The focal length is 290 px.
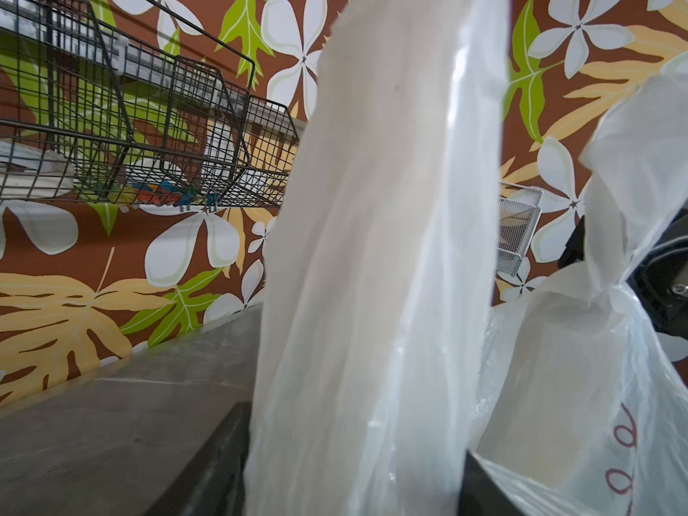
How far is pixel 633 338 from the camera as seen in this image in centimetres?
14.5

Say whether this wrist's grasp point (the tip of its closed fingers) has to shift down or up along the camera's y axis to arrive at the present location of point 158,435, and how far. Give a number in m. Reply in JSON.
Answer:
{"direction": "down", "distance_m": 0.156}

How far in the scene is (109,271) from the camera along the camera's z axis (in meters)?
0.381

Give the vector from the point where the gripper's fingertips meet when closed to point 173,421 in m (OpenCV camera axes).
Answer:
(-0.220, 0.150, 0.274)

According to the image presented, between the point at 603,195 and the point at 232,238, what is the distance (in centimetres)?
53.9

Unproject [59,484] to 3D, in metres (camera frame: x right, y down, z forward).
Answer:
(-0.284, 0.211, 0.276)

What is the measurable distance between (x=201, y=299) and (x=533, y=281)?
0.666 m

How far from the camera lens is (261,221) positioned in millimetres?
611

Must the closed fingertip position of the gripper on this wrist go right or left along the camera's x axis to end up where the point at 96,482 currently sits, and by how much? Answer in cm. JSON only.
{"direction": "left", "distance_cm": 25.1}

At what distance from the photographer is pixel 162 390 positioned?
40.4 centimetres

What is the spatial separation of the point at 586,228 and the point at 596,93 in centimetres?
55.8

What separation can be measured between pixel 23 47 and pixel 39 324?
0.924 ft

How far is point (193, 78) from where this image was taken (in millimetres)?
342

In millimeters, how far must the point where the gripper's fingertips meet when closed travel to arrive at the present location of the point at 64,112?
384

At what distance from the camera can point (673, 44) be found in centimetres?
47.9

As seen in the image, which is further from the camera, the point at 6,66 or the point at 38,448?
the point at 38,448

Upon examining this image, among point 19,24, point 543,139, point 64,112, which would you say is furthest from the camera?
point 543,139

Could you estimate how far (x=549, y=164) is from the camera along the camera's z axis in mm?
572

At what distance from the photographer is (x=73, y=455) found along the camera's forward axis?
30.0cm

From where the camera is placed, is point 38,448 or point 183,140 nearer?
point 38,448

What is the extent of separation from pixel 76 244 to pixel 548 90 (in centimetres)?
79.4

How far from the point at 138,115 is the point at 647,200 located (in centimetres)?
45.5

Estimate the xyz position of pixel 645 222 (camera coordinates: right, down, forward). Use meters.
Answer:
(0.135, -0.015, 0.136)

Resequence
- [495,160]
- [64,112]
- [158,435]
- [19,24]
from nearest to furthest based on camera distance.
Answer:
1. [495,160]
2. [19,24]
3. [64,112]
4. [158,435]

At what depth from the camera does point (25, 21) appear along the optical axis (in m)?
0.217

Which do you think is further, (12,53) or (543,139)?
(543,139)

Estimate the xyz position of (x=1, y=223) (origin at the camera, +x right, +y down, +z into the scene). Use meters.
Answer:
(-0.345, -0.032, 0.274)
